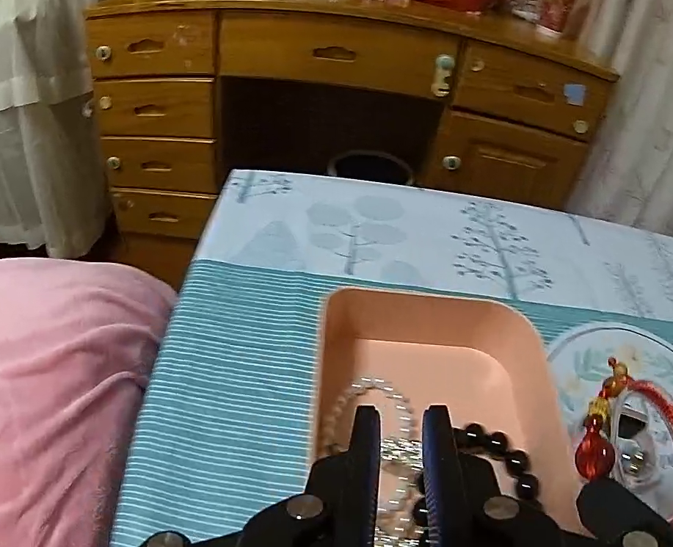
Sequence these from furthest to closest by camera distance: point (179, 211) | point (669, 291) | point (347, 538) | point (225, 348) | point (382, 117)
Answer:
point (382, 117)
point (179, 211)
point (669, 291)
point (225, 348)
point (347, 538)

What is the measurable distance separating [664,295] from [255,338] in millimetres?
370

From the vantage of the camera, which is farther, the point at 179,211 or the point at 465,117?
the point at 179,211

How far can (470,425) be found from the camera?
22.6cm

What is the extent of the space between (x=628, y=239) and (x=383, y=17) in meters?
0.624

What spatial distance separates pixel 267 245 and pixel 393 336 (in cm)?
12.5

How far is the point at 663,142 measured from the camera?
24.74 inches

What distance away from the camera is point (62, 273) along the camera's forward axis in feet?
1.558

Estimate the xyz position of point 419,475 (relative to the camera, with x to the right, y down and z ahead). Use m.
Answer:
(0.041, 0.104, 0.214)

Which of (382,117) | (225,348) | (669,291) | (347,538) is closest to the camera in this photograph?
(347,538)

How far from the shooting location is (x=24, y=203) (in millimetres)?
1000

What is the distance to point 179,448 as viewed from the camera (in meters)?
0.224

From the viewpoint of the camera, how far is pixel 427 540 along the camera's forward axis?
179mm

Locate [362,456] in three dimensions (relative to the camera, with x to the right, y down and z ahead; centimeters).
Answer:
(0.5, 3.7, 8.7)

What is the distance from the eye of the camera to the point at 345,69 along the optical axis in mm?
851

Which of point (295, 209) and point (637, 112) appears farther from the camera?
point (637, 112)

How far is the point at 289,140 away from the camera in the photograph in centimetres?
132.6

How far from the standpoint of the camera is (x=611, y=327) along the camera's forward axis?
0.313 m

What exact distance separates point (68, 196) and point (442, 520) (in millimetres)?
1234

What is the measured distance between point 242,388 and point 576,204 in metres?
0.957

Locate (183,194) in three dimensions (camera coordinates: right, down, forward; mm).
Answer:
(-393, -205, 1102)

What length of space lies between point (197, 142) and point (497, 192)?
707 millimetres

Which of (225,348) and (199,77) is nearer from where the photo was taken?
(225,348)
